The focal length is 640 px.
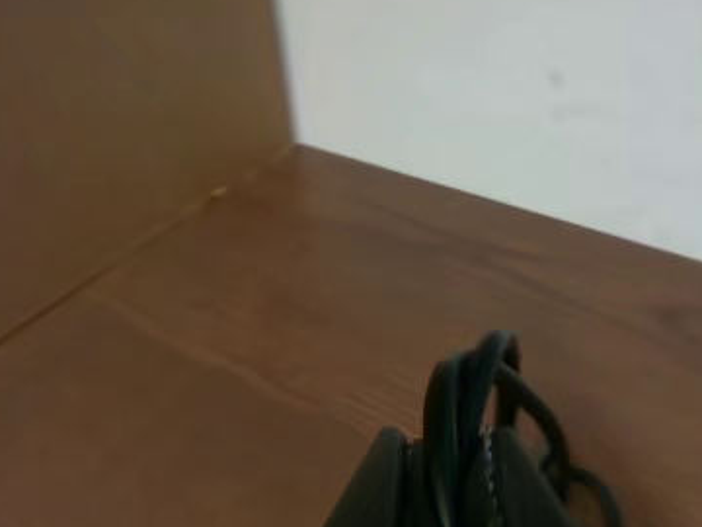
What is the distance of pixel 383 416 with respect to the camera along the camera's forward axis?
0.52 metres

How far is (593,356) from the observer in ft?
1.79

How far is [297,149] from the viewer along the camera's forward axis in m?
0.89

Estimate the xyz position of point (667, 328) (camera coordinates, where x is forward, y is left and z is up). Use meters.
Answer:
(0.562, -0.299, -0.062)

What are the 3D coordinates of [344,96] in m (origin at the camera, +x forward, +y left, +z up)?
(0.802, 0.006, 0.210)

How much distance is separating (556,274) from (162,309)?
393mm

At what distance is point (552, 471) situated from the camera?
0.46 m

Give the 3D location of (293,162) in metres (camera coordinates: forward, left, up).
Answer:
(0.857, 0.072, 0.133)

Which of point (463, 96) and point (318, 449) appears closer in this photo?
point (318, 449)

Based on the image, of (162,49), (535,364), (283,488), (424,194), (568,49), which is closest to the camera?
(283,488)

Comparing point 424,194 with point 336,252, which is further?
point 424,194

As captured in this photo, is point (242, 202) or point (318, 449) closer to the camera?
point (318, 449)

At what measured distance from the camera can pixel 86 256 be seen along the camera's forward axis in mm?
677

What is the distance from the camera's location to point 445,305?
61.5 centimetres

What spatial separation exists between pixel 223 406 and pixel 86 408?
11.0 cm

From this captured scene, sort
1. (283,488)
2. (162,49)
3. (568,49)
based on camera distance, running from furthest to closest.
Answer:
1. (162,49)
2. (568,49)
3. (283,488)

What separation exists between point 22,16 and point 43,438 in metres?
0.34

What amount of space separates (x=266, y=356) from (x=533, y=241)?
313mm

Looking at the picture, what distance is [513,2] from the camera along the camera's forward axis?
23.74 inches

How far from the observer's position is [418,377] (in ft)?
1.79

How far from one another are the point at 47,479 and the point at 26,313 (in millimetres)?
194

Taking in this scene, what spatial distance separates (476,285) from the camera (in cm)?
63.5

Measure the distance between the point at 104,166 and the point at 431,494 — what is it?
64.1 centimetres
